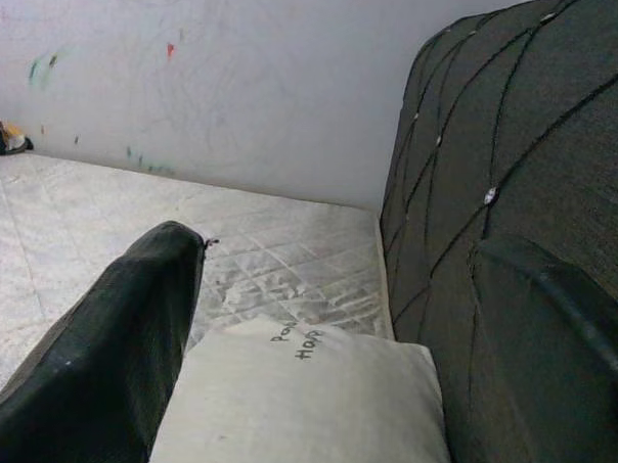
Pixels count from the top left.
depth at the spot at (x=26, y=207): 101.2 centimetres
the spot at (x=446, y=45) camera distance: 74.6 centimetres
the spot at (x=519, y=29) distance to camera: 45.1 centimetres
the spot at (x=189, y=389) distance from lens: 39.2 centimetres
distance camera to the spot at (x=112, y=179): 124.5 centimetres
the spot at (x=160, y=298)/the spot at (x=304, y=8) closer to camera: the spot at (x=160, y=298)
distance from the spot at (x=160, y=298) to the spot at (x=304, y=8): 117.5 centimetres
